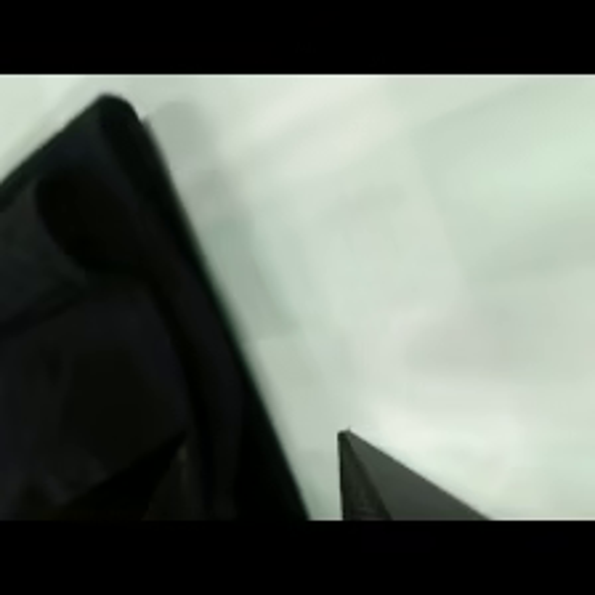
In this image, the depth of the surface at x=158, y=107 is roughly 0.198 m.
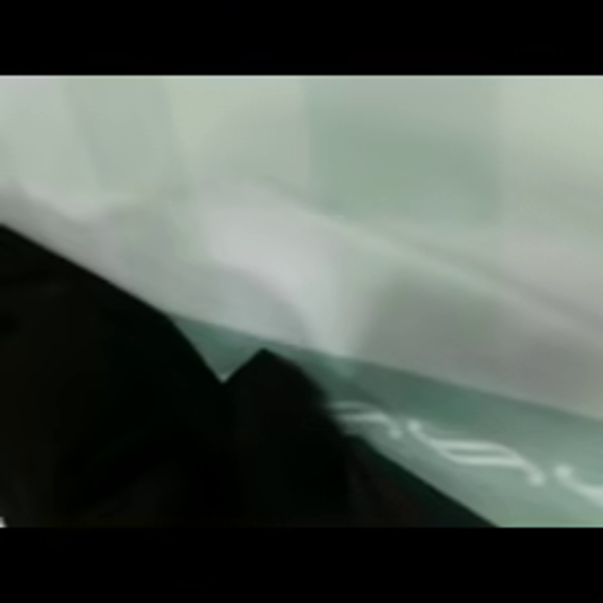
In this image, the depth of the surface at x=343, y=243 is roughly 0.150 m.
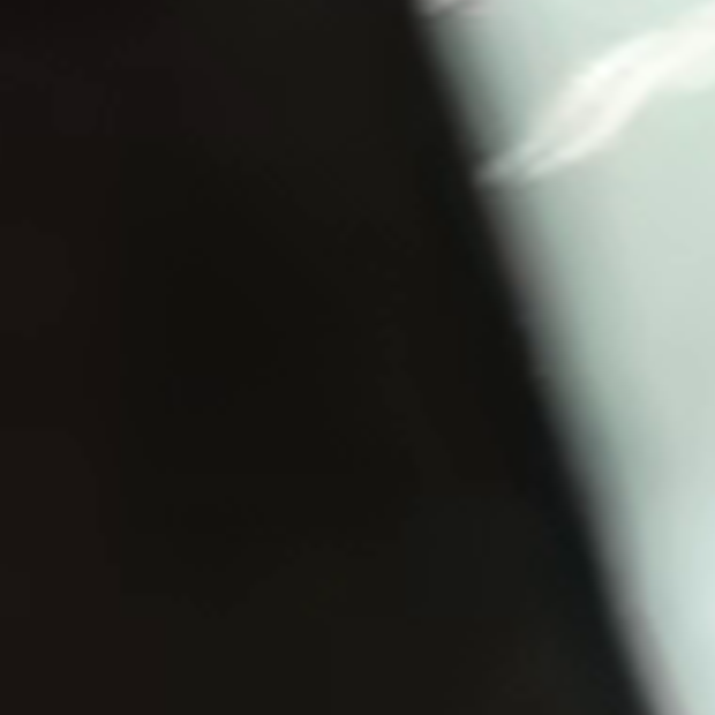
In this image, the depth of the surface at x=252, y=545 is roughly 0.260 m.
